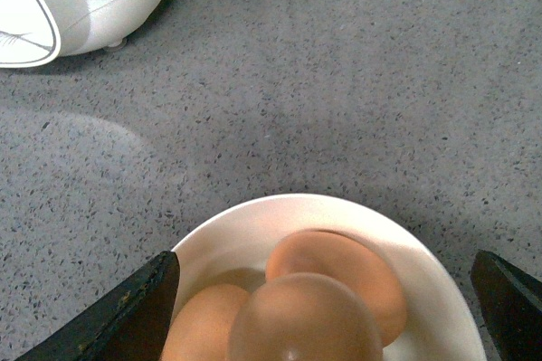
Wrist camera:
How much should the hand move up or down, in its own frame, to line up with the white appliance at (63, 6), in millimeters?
54 mm up.
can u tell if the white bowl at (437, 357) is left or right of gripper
Right.
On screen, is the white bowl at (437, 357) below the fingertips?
Yes.
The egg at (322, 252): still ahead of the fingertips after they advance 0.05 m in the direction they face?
No.
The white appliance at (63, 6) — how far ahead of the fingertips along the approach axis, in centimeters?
14.6 cm.
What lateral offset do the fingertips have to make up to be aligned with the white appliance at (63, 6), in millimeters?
135 mm to the left.
